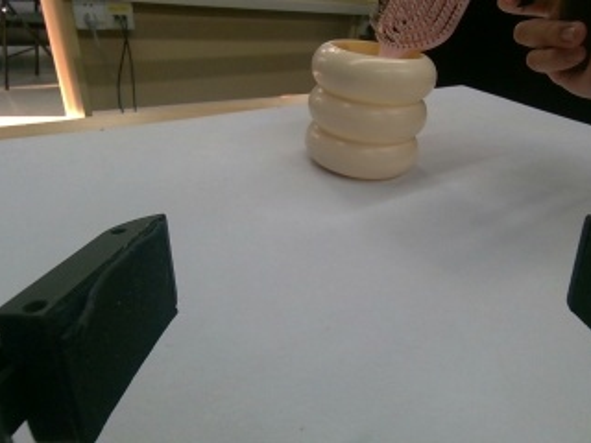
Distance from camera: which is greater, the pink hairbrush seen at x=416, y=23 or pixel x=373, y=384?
The pink hairbrush seen at x=416, y=23.
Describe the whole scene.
A cream-coloured container shaped like three stacked rings stands toward the far side of a white table, with a pink brush sticking out of its top. Part of a person's hand is visible at the upper right, and dark gripper fingers show at the left and right edges. Behind the table are a wall with a power outlet and some cables.
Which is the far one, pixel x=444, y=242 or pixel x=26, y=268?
Pixel x=444, y=242.
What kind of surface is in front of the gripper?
It is a plain, flat white tabletop.
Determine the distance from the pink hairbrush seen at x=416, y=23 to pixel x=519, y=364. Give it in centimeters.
~26.0 cm.
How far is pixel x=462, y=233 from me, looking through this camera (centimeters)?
~28.1 cm.
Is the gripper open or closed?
The gripper is open, with its two fingers wide apart.
